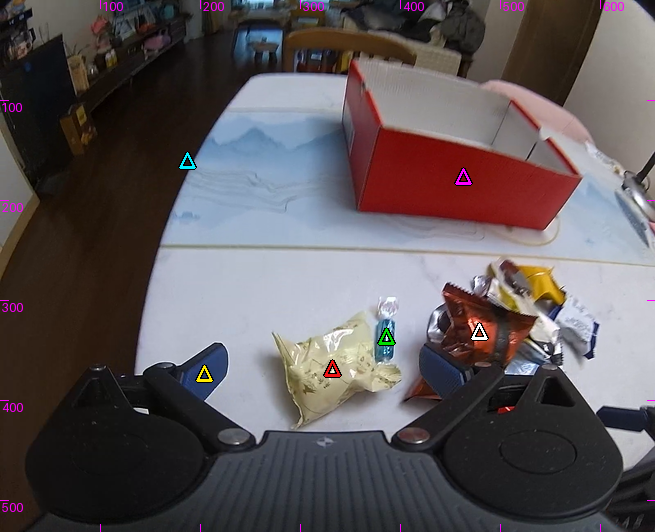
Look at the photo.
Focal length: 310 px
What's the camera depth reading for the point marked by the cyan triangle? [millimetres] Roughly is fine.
Close to 1497 mm.
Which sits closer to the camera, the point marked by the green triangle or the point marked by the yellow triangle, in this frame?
Pretty sure it's the point marked by the yellow triangle.
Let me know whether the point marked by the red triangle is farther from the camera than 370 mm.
Nope.
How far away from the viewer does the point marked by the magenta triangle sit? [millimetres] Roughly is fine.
Roughly 274 mm from the viewpoint.
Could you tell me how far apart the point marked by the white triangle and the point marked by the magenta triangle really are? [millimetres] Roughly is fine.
About 167 mm apart.
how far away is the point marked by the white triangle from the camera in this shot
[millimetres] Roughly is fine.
185 mm or so.
